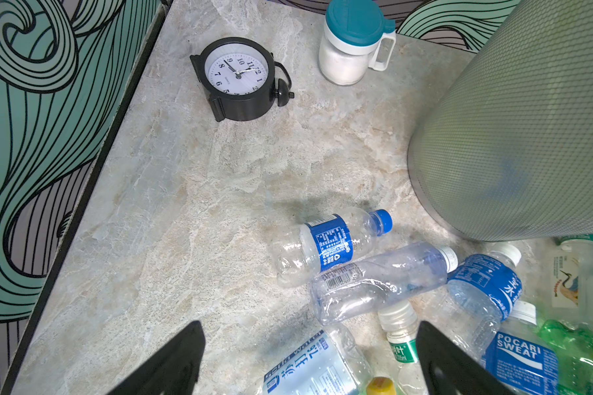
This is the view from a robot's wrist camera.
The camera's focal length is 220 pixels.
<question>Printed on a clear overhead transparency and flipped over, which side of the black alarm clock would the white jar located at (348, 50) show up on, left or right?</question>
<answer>left</answer>
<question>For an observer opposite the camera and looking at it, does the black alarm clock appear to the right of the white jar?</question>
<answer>yes</answer>
